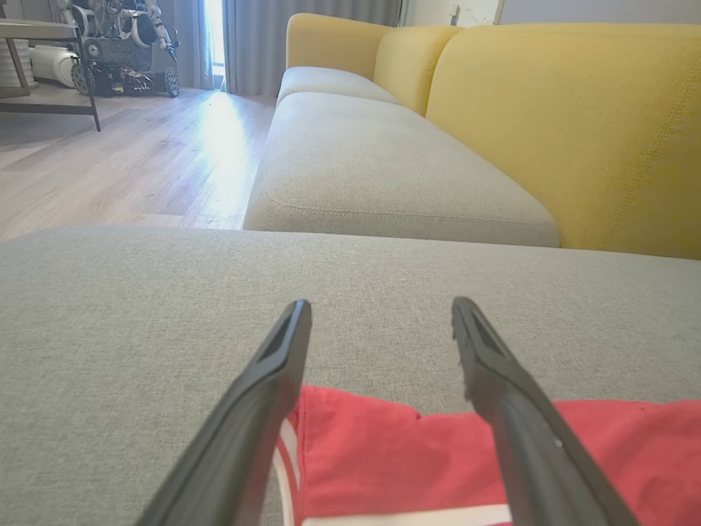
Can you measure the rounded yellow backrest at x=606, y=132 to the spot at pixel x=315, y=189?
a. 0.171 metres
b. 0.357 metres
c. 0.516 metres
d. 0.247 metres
c.
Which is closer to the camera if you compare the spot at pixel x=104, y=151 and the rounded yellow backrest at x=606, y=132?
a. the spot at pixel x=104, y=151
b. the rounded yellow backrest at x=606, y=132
b.
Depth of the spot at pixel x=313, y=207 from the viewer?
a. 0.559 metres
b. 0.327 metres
a.
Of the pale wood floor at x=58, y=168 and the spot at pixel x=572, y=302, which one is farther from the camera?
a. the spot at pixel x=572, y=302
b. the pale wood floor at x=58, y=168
b.
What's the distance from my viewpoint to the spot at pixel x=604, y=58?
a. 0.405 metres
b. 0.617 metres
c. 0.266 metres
b.
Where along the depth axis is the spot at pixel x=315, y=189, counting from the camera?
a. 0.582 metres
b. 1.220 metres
a.
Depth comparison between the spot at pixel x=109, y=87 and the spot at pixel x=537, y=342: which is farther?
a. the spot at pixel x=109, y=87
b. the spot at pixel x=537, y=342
a.
